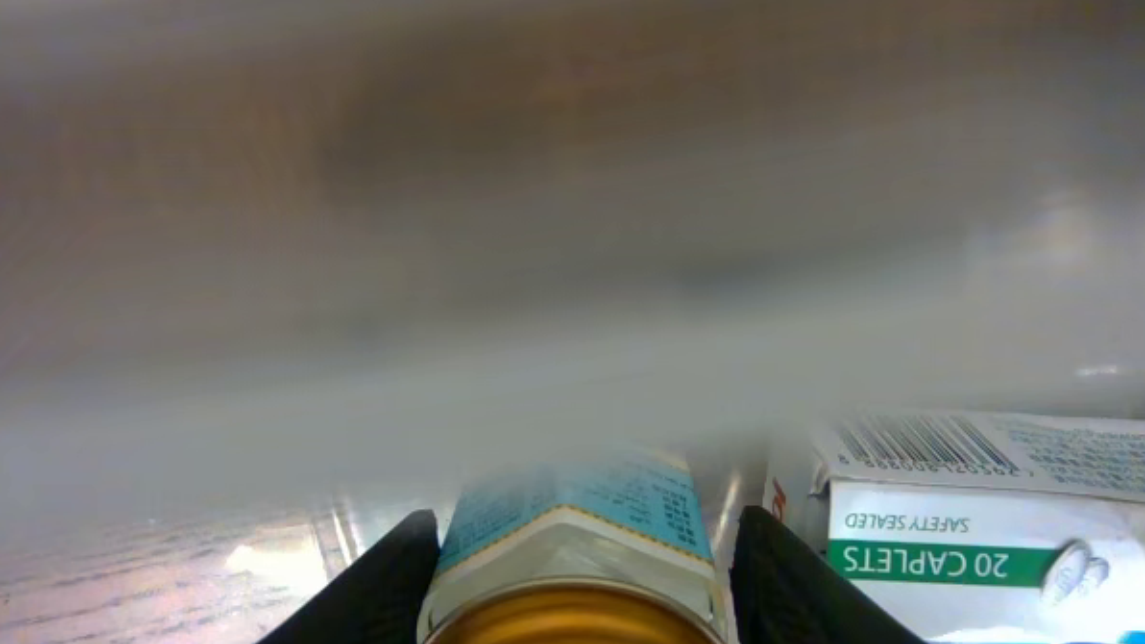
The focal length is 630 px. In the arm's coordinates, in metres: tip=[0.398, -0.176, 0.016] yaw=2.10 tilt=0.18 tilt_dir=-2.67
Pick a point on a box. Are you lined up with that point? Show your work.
Box: at (1013, 523)
Spot straight below the gripper: (590, 456)
Offset right in the image ≈ 0.056 m
Offset up in the image ≈ 0.010 m (as if seen from straight overhead; perspective puts the point's pixel below the landing spot)
Image right, in the arm's axes = (cos(yaw), sin(yaw)) = (cos(2.10), sin(2.10)) = (-0.505, 0.863)
Image up, in the arm's axes = (-sin(yaw), cos(yaw)) = (-0.863, -0.505)
Move = offset right * image right + offset up * image up = 0.056 * (-0.505, 0.863) + 0.010 * (-0.863, -0.505) = (-0.037, 0.043) m
New position = tip + move = (0.398, -0.176) + (-0.037, 0.043) = (0.361, -0.133) m
Distance to move = sqrt((-0.037)^2 + 0.043^2) = 0.057 m
Lined up (within 0.02 m)? 0.057 >= 0.02, so no
